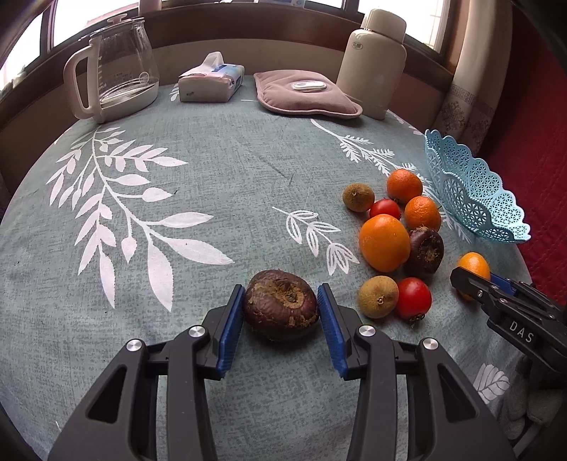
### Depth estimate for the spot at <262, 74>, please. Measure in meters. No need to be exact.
0.38 m

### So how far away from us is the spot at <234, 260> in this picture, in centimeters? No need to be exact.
14 cm

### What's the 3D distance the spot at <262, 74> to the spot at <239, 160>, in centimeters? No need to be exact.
32 cm

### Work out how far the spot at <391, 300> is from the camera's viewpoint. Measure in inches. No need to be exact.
5 in

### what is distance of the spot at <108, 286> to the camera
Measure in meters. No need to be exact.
0.11 m

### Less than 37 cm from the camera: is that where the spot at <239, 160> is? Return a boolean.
true

